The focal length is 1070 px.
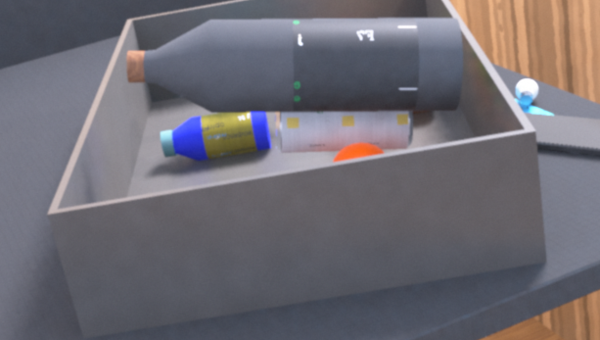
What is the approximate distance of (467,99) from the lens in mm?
1178

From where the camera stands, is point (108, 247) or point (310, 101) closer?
point (108, 247)

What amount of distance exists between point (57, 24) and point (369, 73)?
36.83 inches

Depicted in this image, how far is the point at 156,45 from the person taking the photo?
1431 mm

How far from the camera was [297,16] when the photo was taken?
1.423 m

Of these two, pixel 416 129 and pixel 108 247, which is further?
pixel 416 129

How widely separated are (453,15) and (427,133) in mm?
133

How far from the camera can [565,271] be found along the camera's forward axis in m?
0.887

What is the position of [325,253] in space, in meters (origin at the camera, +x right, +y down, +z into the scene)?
(0.021, 0.069, 0.895)

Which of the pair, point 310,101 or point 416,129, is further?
point 416,129

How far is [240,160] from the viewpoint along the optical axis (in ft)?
4.001

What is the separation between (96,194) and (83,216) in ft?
0.521

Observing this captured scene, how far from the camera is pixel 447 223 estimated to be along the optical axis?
88.8 centimetres

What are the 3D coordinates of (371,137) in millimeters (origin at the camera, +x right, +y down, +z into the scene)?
(70, -32, 1051)

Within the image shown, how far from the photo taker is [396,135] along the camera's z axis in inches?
41.39

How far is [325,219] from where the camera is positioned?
0.883 meters

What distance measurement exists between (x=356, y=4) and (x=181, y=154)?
0.349 meters
